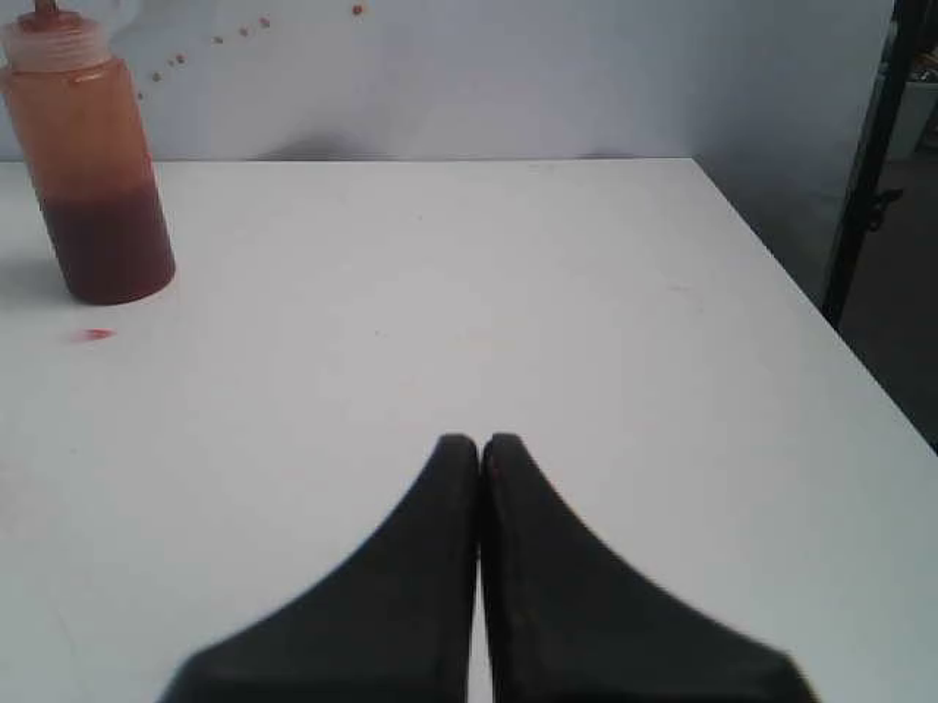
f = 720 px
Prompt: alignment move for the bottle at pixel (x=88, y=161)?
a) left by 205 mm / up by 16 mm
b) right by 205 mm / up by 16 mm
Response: a)

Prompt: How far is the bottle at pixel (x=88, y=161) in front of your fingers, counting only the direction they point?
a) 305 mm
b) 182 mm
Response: a)

